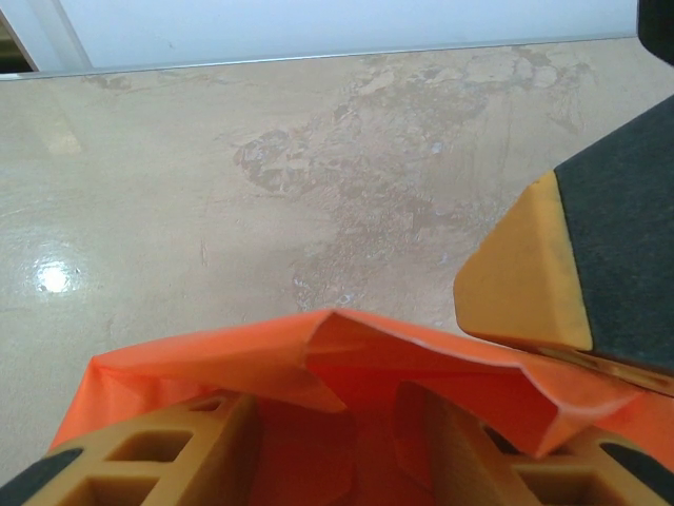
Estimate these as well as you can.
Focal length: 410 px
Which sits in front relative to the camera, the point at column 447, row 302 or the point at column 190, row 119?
The point at column 447, row 302
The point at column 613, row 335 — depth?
About 6 centimetres
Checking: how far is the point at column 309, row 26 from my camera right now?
About 50 centimetres
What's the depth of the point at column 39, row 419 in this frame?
About 22 centimetres
